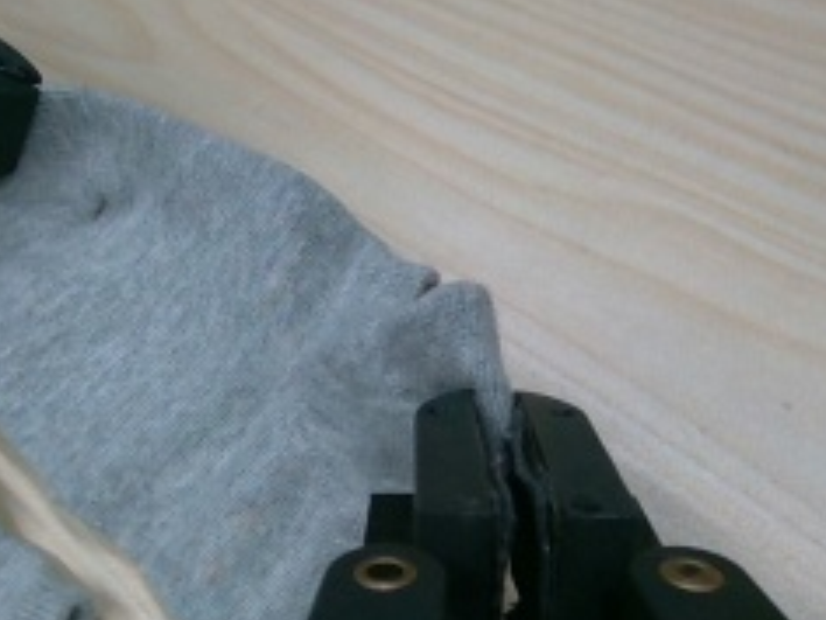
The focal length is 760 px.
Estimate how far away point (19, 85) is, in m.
0.15
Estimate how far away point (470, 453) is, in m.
0.09
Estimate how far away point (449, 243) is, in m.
0.17
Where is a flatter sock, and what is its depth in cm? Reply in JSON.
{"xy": [201, 345], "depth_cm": 15.2}
